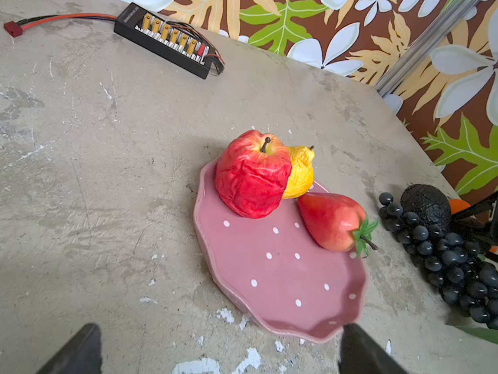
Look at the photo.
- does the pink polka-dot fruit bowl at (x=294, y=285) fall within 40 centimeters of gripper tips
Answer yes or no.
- Yes.
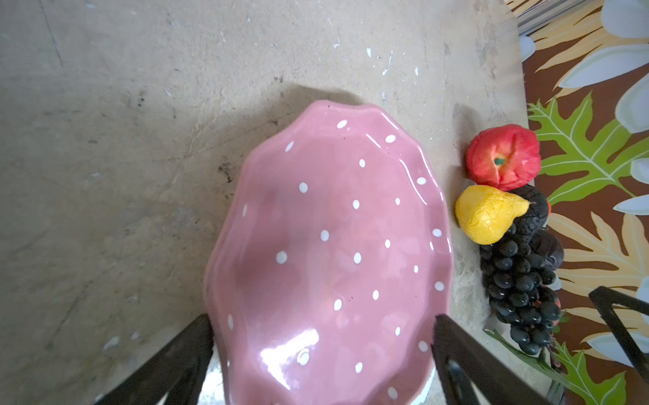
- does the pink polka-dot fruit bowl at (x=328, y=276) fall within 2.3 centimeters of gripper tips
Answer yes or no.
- No.
